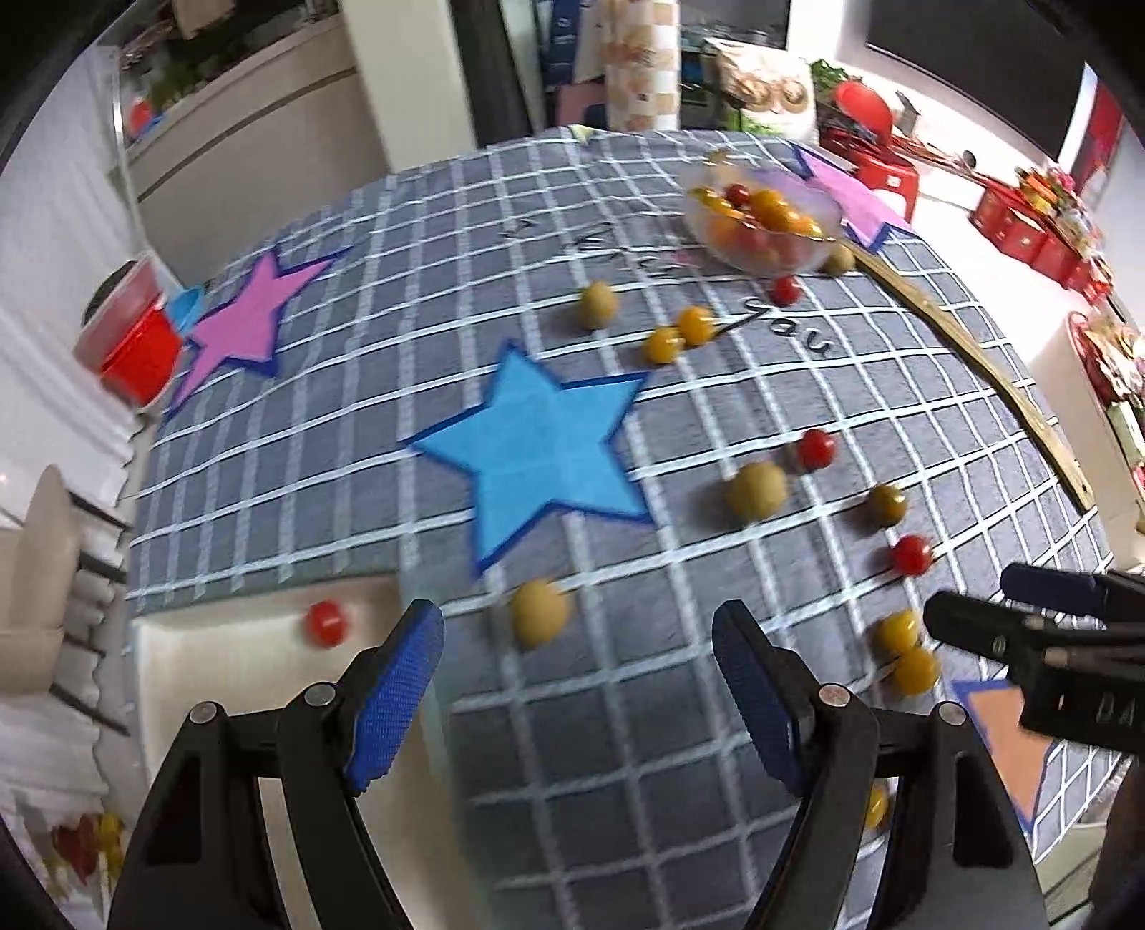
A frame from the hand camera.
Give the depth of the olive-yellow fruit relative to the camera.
approximately 6.4 inches
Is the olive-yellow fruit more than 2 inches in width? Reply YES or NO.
NO
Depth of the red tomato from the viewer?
approximately 6.5 inches
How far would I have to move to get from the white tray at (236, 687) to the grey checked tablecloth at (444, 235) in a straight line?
approximately 14.0 inches
